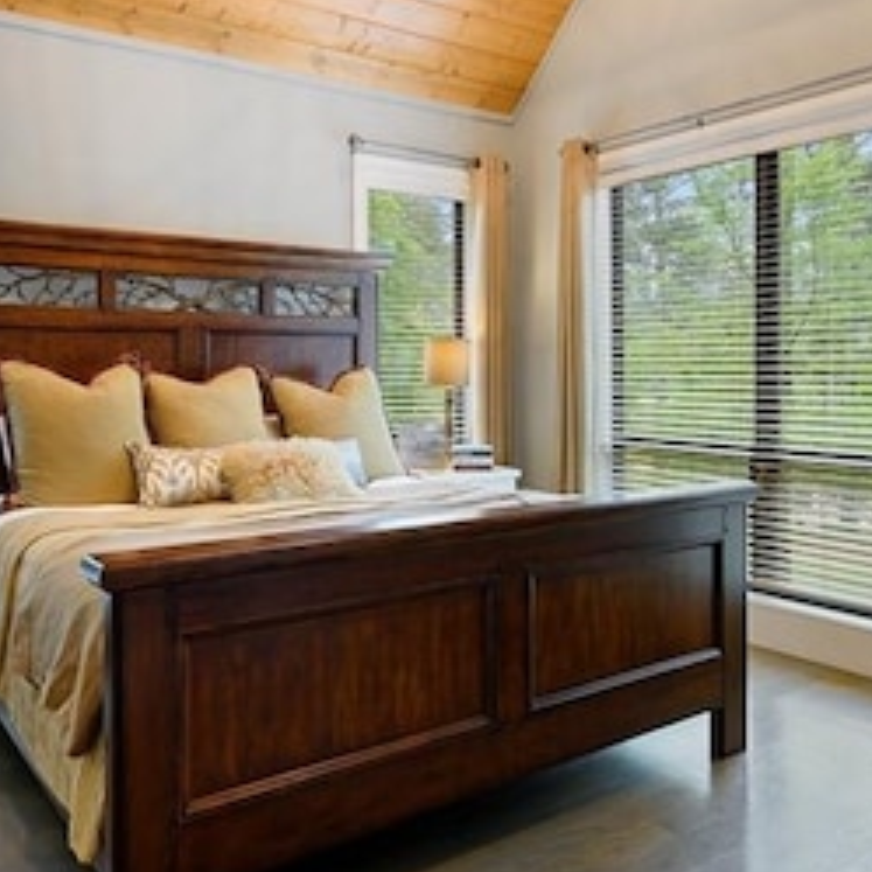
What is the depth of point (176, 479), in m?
3.475
